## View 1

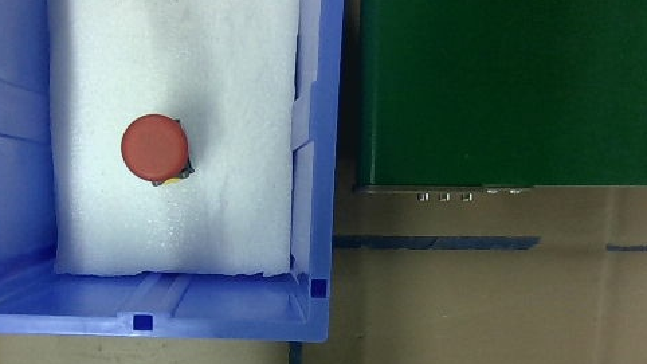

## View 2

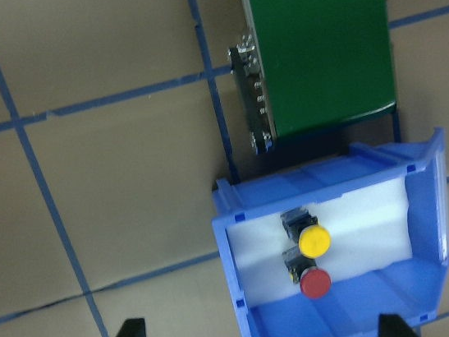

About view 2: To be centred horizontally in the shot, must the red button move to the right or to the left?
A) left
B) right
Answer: A
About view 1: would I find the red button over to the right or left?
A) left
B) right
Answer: A
